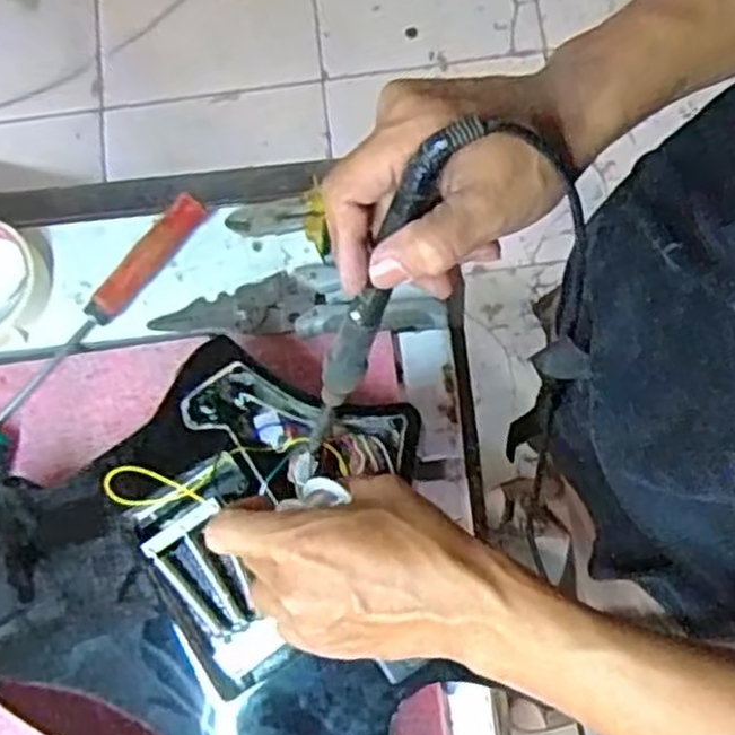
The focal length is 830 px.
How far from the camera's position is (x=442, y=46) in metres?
1.500

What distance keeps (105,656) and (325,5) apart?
1308 mm

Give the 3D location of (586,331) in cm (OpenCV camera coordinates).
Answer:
(11.6, -1.9, 43.4)

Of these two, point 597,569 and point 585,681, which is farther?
point 597,569

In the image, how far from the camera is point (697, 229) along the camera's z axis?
34.9 cm

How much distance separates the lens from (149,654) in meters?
0.467

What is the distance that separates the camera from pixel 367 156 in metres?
0.351

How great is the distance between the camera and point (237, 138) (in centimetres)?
149.0

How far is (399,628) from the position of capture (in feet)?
1.256

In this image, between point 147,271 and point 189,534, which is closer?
point 189,534

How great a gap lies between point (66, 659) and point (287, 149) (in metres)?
1.149

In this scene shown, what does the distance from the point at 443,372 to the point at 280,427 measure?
0.122 metres

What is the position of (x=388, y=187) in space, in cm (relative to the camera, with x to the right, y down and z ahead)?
(1.0, -7.5, 35.9)

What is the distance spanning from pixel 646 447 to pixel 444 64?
1264 millimetres

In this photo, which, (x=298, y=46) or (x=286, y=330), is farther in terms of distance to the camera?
(x=298, y=46)

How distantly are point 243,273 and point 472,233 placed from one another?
0.884ft

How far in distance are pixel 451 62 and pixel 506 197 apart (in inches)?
48.51

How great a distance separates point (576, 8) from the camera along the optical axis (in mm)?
1524

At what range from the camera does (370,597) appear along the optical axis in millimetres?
378

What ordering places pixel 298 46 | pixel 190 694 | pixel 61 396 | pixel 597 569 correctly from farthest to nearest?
pixel 298 46 → pixel 61 396 → pixel 597 569 → pixel 190 694

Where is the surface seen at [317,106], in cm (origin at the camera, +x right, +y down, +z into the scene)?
(-8.0, -44.4, 148.7)

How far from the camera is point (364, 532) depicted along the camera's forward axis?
1.254 ft

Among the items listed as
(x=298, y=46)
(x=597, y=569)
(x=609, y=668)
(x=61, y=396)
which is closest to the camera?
(x=609, y=668)
